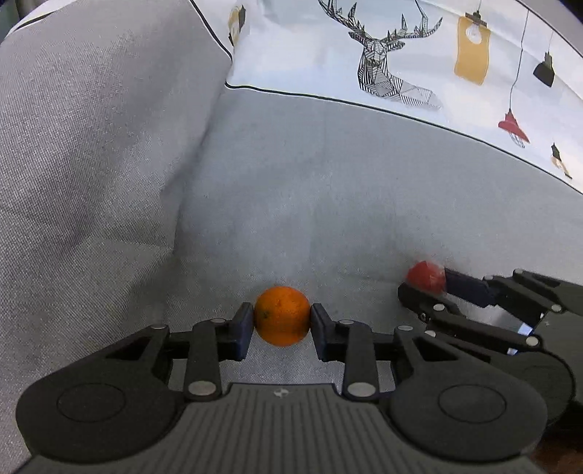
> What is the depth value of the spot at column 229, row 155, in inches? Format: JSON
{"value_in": 9.4}
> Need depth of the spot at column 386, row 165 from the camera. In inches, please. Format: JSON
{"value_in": 9.7}
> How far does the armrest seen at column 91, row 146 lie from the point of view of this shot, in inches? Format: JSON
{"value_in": 4.3}
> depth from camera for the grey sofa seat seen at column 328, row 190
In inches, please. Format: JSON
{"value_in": 9.0}
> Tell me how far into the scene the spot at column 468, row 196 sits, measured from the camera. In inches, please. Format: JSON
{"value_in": 9.4}
